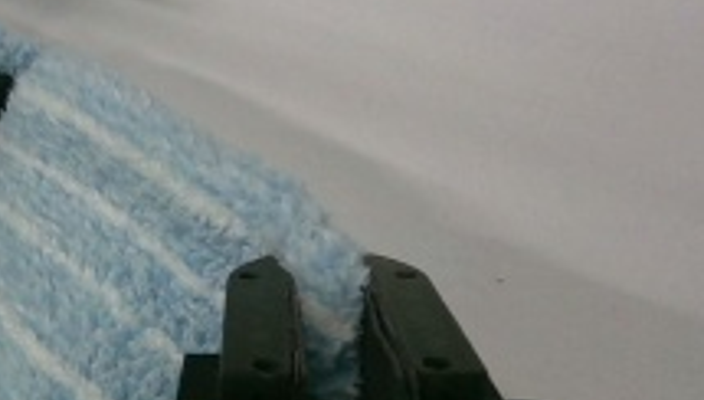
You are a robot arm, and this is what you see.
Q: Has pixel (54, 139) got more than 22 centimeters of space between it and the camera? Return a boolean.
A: False
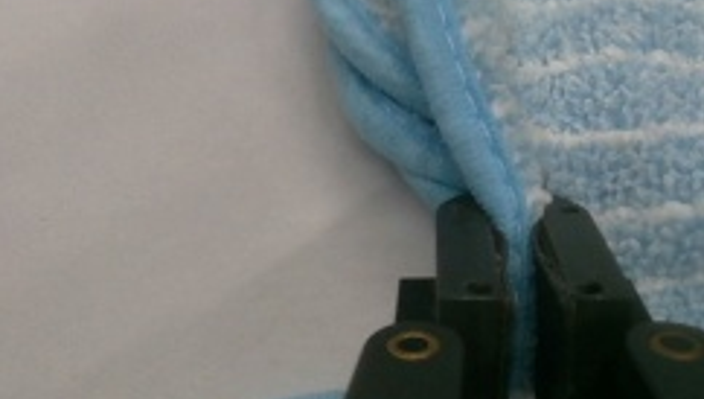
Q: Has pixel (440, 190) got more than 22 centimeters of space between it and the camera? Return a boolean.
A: False
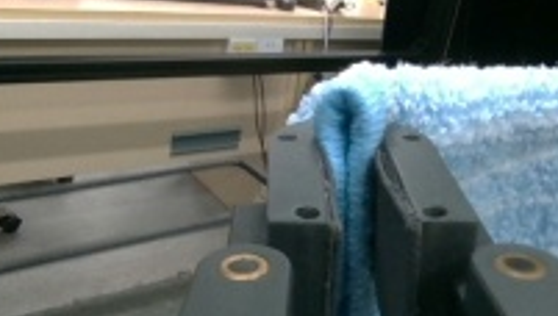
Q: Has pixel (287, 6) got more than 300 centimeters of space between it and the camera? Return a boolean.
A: False
